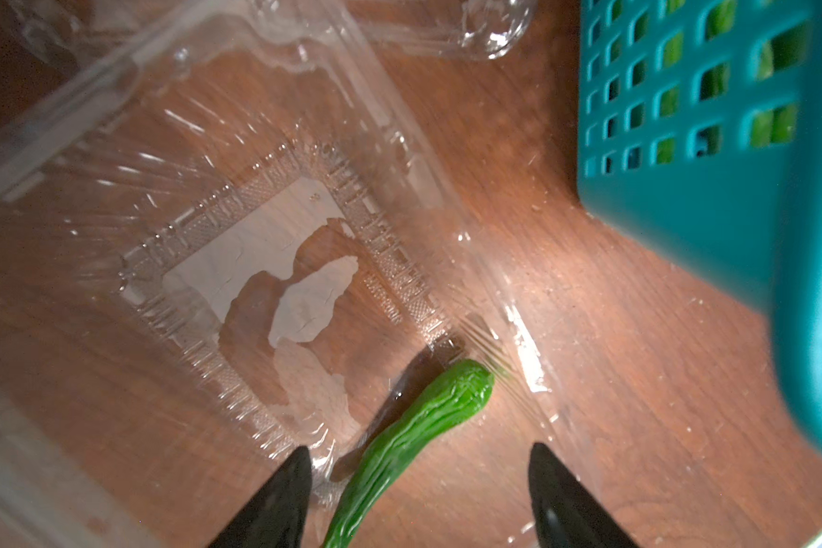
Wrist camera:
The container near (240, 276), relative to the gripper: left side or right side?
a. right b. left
b.
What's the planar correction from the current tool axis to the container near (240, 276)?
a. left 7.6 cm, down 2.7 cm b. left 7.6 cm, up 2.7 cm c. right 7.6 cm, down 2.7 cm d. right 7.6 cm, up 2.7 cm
b.
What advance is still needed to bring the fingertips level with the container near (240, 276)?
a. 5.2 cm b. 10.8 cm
a.
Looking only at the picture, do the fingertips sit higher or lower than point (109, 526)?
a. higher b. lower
a.
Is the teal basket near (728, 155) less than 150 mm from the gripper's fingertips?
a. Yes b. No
a.
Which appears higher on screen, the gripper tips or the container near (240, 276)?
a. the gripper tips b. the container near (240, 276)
b.
